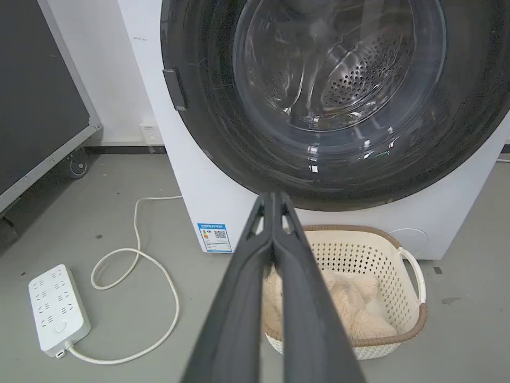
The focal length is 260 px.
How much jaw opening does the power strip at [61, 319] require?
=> 10.7 cm
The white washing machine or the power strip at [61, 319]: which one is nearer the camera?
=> the white washing machine
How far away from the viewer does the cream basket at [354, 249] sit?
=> 59.2 cm
